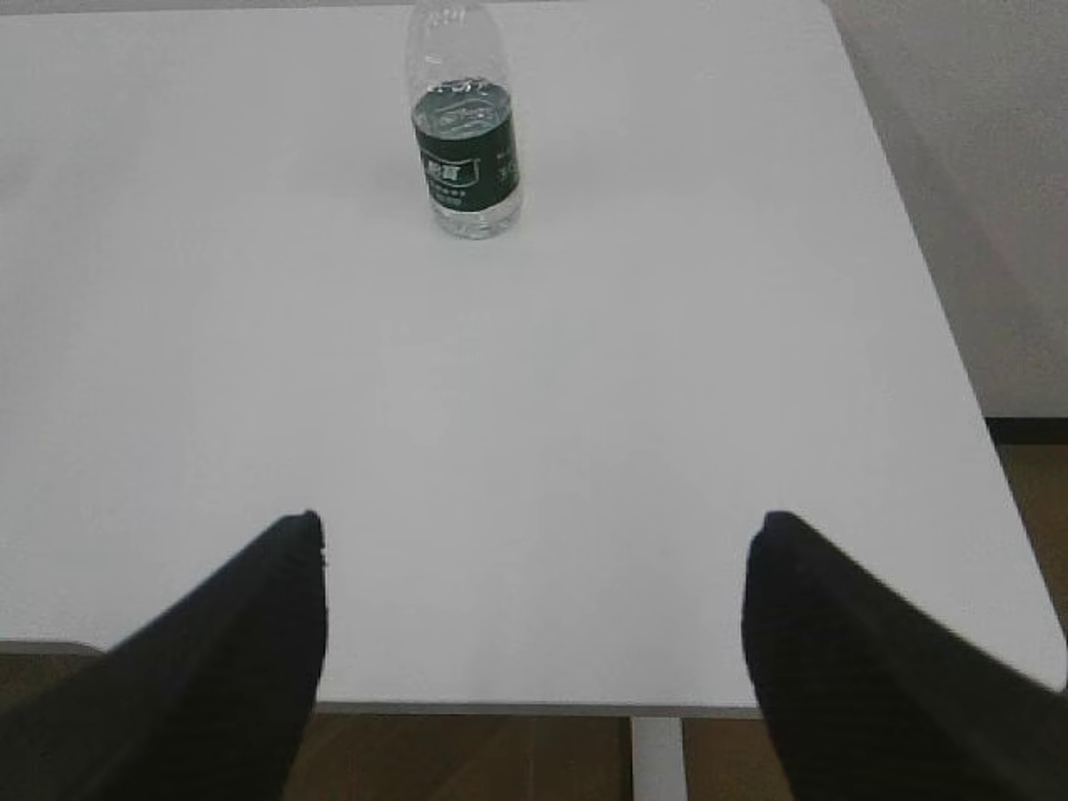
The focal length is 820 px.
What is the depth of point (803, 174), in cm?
54.1
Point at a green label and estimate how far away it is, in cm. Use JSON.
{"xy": [473, 174], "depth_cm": 47.4}
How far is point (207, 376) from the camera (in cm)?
45.4
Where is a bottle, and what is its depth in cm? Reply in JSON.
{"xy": [458, 67], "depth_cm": 43.7}
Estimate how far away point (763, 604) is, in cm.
11.0
